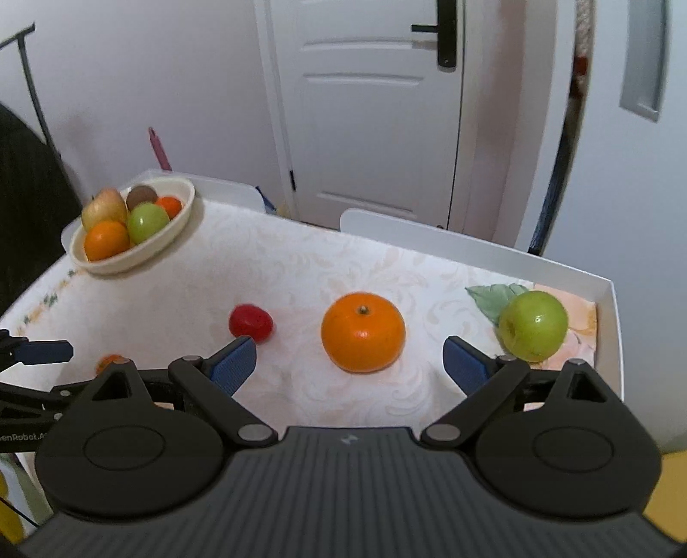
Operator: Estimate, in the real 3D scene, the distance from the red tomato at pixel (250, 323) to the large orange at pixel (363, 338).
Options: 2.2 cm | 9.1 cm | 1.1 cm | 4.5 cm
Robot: 9.1 cm
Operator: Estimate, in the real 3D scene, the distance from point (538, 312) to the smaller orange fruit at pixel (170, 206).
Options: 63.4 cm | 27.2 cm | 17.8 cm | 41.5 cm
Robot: 41.5 cm
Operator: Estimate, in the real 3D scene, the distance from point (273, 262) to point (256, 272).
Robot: 2.1 cm
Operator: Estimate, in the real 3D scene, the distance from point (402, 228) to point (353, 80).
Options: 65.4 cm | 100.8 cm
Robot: 100.8 cm
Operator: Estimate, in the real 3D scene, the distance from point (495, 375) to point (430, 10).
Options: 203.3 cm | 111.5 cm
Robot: 111.5 cm
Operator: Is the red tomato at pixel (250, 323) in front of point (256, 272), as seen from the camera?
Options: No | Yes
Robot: Yes
